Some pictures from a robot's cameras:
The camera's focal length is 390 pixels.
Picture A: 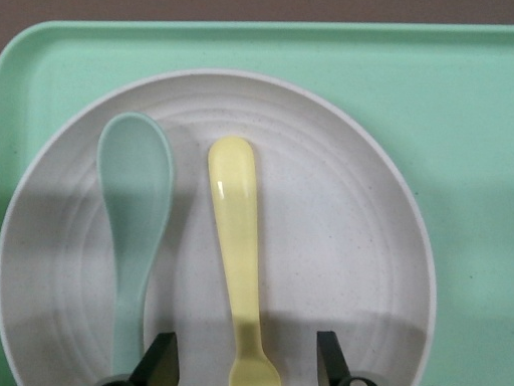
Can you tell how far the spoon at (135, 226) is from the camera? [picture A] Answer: 181 mm.
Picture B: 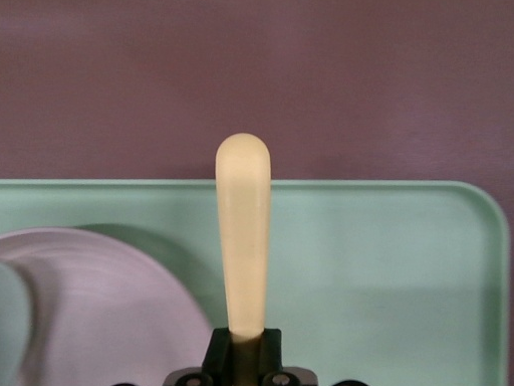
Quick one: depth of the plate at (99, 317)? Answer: 234 mm.
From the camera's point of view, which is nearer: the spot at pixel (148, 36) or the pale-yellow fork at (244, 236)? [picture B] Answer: The pale-yellow fork at (244, 236).
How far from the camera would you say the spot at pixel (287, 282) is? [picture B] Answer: 235 mm.
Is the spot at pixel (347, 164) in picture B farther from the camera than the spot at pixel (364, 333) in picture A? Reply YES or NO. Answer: YES.
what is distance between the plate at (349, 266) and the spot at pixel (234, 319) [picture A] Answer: 60 mm.
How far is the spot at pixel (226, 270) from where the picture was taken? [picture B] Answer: 152 mm.
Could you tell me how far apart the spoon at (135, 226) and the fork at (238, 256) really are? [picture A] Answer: 50 mm.
